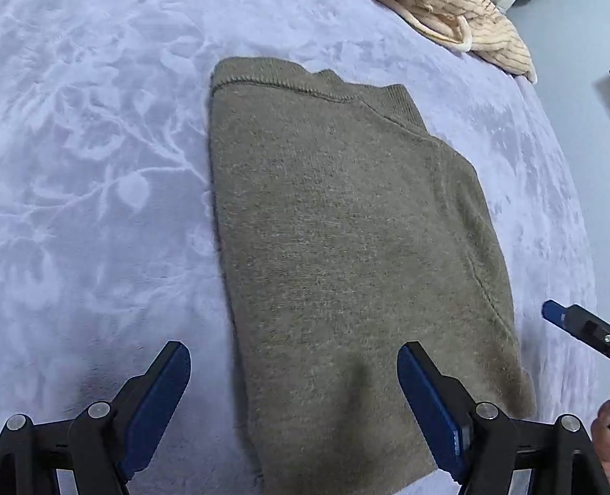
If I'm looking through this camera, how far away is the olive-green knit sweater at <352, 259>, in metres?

Approximately 0.161 m

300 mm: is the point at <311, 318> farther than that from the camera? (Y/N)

N

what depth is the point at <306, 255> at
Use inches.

Approximately 6.0 in

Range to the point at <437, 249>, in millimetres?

Approximately 191 mm

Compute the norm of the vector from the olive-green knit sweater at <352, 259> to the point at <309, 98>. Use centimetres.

Approximately 11.1 cm

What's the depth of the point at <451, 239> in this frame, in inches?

Approximately 8.0 in

